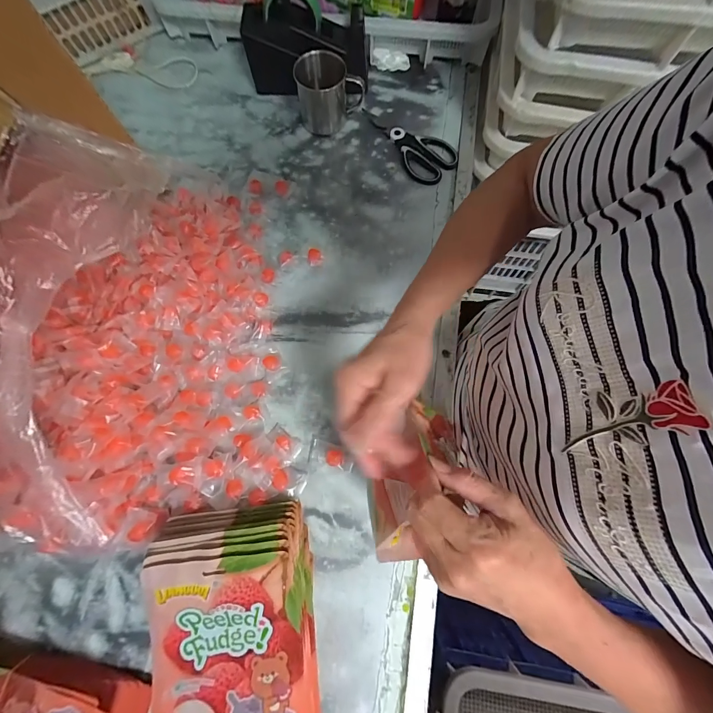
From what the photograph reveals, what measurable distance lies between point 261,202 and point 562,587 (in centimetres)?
58.0

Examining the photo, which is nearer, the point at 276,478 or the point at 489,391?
the point at 489,391

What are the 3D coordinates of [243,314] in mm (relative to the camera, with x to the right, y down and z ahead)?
(-160, -59, 458)

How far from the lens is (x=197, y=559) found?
0.337 m

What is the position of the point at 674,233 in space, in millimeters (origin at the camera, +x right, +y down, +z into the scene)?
(182, -70, 185)

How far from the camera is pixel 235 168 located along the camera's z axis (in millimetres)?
557

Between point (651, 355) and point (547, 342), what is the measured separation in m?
0.063

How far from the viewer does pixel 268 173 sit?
541 mm

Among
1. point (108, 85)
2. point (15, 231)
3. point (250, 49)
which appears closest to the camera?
point (15, 231)

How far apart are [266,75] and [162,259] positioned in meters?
0.383

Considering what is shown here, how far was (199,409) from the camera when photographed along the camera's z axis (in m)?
0.428

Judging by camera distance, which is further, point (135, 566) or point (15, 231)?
point (135, 566)

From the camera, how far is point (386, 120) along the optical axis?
569 millimetres

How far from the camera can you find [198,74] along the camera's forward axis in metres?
0.608

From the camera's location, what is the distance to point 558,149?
0.276 m

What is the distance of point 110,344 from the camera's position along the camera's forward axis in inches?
16.53

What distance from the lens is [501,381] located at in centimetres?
30.1

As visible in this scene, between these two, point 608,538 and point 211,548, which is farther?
point 211,548

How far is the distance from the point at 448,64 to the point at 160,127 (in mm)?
539

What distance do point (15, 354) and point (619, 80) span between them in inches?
30.72

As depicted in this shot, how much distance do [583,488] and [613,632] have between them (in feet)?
0.322

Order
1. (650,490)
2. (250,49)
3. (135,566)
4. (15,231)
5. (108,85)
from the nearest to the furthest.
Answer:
(650,490) < (15,231) < (135,566) < (250,49) < (108,85)

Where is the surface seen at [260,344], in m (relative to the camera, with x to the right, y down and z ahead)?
(-0.136, -0.017, 0.461)
